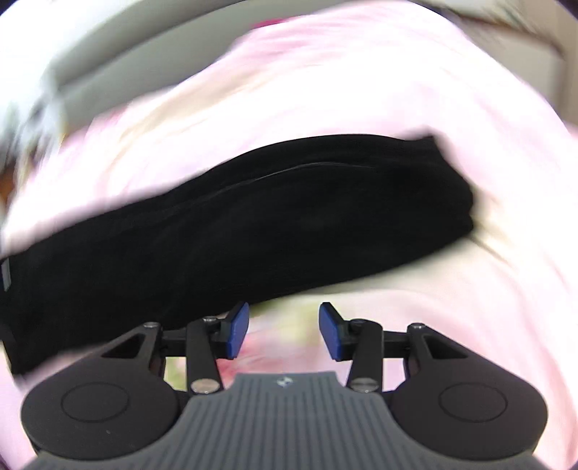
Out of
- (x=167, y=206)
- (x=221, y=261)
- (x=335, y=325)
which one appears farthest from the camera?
(x=167, y=206)

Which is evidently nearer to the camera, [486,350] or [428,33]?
[486,350]

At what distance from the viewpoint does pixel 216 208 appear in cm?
24.5

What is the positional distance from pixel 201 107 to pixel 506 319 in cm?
58.5

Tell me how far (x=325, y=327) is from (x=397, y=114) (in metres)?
0.300

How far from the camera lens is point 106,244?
0.287 metres

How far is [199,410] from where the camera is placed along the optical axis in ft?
0.154

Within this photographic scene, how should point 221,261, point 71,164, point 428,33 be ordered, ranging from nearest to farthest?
point 221,261, point 428,33, point 71,164

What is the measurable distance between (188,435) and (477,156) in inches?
13.22

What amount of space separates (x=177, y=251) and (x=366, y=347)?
20.6cm

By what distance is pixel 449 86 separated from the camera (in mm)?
321

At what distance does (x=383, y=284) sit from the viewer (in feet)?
0.606

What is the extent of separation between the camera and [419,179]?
19.4 centimetres

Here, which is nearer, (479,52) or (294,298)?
(294,298)

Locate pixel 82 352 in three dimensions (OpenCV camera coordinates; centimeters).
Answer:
(-20.5, 11.0, 20.0)

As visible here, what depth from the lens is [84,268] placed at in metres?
0.272

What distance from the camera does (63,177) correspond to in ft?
2.017

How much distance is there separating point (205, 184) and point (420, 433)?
29.8 cm

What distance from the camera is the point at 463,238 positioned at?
0.621ft

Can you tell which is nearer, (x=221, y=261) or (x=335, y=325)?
(x=335, y=325)

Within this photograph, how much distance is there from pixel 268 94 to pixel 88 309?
17.56 inches

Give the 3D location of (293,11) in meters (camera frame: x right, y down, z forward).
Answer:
(0.028, -0.859, 0.729)

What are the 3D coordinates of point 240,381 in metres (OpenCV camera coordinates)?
(-0.011, 0.033, 0.058)
